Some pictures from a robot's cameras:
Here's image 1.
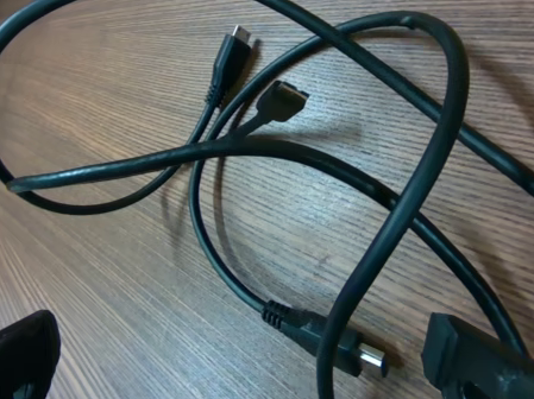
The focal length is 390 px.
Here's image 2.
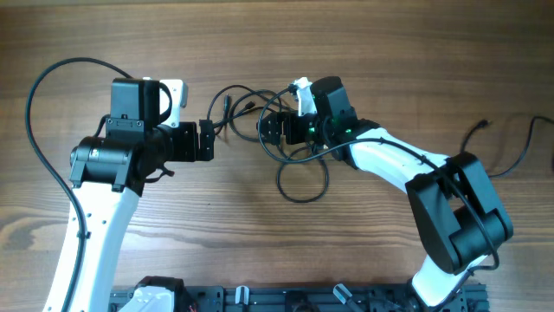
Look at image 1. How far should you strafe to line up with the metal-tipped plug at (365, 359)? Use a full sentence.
Measured left/right from the fingertips, the metal-tipped plug at (365, 359) sits 4.2 cm right.
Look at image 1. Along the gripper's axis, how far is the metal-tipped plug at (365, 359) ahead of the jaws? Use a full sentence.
The metal-tipped plug at (365, 359) lies ahead of the gripper tips, along the gripper axis, by 3.0 cm.
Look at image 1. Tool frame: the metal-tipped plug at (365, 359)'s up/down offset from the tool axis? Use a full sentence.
For the arm to point straight at the metal-tipped plug at (365, 359), its up/down shift in the gripper's own frame is 4.2 cm down.
